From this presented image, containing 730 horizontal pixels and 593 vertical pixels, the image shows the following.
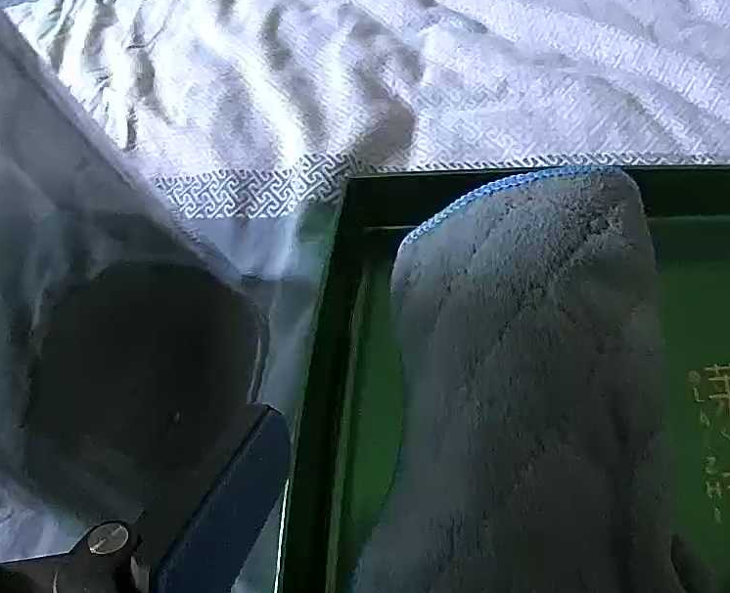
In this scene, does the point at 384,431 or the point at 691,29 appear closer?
the point at 384,431

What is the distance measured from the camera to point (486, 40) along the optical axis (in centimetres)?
33.1

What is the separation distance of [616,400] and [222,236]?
0.665 ft

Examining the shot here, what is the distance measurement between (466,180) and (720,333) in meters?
0.12

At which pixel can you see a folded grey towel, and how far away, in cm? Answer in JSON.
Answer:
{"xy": [524, 429], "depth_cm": 15.1}

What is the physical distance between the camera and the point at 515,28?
332mm

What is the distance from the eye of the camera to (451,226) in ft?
0.66

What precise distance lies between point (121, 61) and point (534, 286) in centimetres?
37.3

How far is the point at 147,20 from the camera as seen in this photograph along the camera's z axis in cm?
43.8

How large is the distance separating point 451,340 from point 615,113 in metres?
0.17

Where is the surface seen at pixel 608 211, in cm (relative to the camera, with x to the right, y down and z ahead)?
(7.6, -2.7, 17.9)

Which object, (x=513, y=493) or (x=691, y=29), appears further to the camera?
(x=691, y=29)

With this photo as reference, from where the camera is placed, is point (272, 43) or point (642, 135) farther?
point (272, 43)

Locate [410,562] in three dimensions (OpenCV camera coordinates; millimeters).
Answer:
(9, 71, 152)

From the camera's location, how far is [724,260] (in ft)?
0.72

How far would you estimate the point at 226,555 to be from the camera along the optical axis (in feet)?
0.29

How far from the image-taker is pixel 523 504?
142 millimetres

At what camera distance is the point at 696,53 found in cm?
28.9
